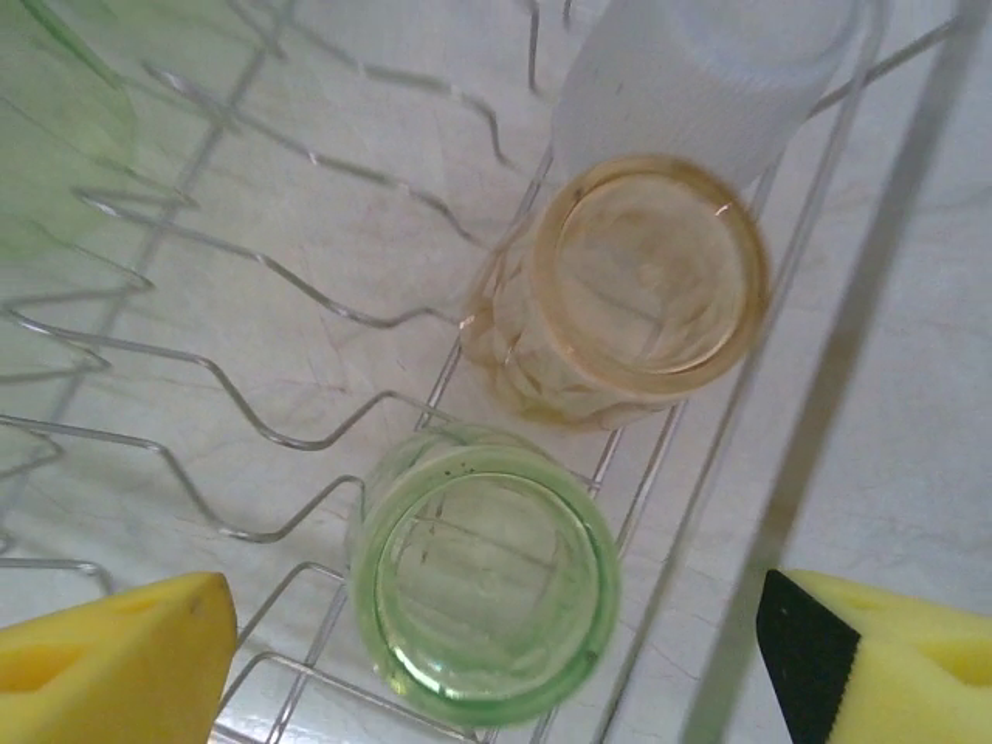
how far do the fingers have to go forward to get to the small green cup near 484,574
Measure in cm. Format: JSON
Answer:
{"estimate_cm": 10.1}
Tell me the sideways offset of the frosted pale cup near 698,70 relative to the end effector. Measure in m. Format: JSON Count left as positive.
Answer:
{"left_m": -0.047}
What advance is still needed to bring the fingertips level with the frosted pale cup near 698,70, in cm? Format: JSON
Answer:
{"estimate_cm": 9.2}
